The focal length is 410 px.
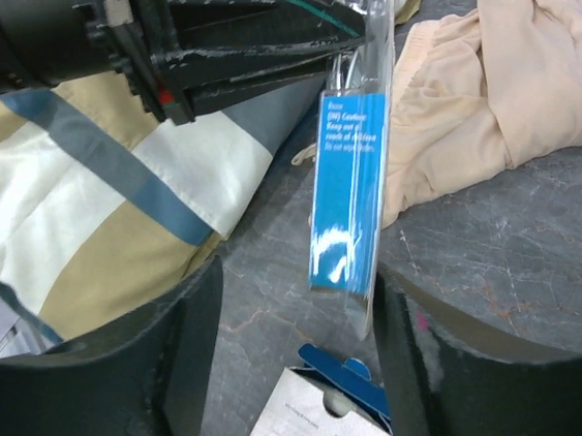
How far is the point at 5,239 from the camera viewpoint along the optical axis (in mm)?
423

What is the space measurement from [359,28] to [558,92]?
25.6 centimetres

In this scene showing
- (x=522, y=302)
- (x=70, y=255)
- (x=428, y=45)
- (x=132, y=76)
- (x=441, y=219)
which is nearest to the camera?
(x=132, y=76)

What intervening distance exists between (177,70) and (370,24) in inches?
2.96

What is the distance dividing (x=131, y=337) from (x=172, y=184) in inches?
14.16

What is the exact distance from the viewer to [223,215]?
443mm

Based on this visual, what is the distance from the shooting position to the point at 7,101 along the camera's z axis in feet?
1.311

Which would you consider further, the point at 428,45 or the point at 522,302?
the point at 428,45

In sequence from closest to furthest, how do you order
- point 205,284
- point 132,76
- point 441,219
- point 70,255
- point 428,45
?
1. point 205,284
2. point 132,76
3. point 441,219
4. point 70,255
5. point 428,45

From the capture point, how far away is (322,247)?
13.0cm

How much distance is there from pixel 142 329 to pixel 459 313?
0.235ft

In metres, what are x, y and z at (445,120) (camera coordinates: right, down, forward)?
(0.162, -0.102, 0.418)

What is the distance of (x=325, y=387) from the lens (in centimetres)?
34.3

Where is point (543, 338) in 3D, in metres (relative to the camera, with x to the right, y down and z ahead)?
(0.196, 0.094, 0.308)

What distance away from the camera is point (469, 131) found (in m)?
0.369

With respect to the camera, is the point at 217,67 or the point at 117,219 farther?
the point at 117,219

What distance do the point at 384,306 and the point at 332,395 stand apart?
0.814ft

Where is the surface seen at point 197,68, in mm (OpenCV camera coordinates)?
(-35, -56, 151)

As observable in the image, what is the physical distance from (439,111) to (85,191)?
14.90 inches

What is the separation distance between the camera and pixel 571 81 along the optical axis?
1.068ft

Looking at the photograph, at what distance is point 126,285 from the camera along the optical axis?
43.6 cm

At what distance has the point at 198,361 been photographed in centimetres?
11.4

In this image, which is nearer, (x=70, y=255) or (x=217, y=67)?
(x=217, y=67)
